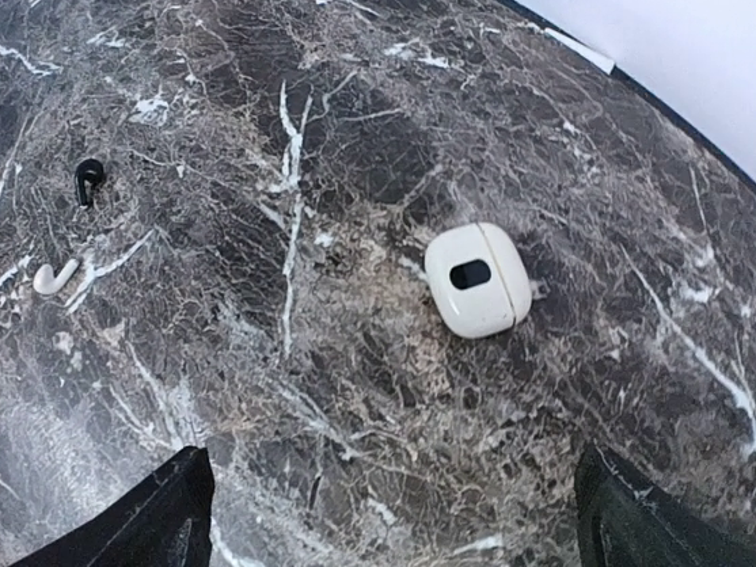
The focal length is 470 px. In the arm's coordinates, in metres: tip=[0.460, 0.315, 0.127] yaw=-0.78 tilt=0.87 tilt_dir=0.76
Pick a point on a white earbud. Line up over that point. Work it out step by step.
White earbud: pixel (45, 282)
Spot straight below the gripper: (386, 458)
Gap right in the image: about -0.196 m
Gap up in the image: about 0.076 m
Image right, in the arm's axes = (cos(yaw), sin(yaw)) = (cos(-0.78), sin(-0.78)) = (0.711, -0.703)
Image up, in the arm's axes = (-sin(yaw), cos(yaw)) = (0.703, 0.711)
Move = gap right * image right + gap up * image up = -0.196 * (0.711, -0.703) + 0.076 * (0.703, 0.711) = (-0.086, 0.192) m
New position = tip + move = (0.460, 0.315) + (-0.086, 0.192) = (0.374, 0.507) m
Length of the move = sqrt((-0.086)^2 + 0.192^2) = 0.210 m
Lined up to begin with (within 0.02 m)? 0.210 >= 0.02, so no
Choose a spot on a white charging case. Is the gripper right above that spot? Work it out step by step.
White charging case: pixel (474, 265)
Spot straight below the gripper: (386, 458)
Gap right in the image: about 0.039 m
Gap up in the image: about 0.085 m
Image right, in the arm's axes = (cos(yaw), sin(yaw)) = (cos(-0.78), sin(-0.78)) = (0.711, -0.703)
Image up, in the arm's axes = (-sin(yaw), cos(yaw)) = (0.703, 0.711)
Move = gap right * image right + gap up * image up = 0.039 * (0.711, -0.703) + 0.085 * (0.703, 0.711) = (0.087, 0.033) m
New position = tip + move = (0.460, 0.315) + (0.087, 0.033) = (0.547, 0.348) m
Length of the move = sqrt(0.087^2 + 0.033^2) = 0.093 m
Lined up (within 0.02 m)? 0.093 >= 0.02, so no
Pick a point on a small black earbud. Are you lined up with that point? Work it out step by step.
Small black earbud: pixel (90, 170)
Spot straight below the gripper: (386, 458)
Gap right in the image: about -0.182 m
Gap up in the image: about 0.149 m
Image right, in the arm's axes = (cos(yaw), sin(yaw)) = (cos(-0.78), sin(-0.78)) = (0.711, -0.703)
Image up, in the arm's axes = (-sin(yaw), cos(yaw)) = (0.703, 0.711)
Move = gap right * image right + gap up * image up = -0.182 * (0.711, -0.703) + 0.149 * (0.703, 0.711) = (-0.025, 0.234) m
New position = tip + move = (0.460, 0.315) + (-0.025, 0.234) = (0.435, 0.549) m
Length of the move = sqrt((-0.025)^2 + 0.234^2) = 0.235 m
Lined up (within 0.02 m)? 0.235 >= 0.02, so no
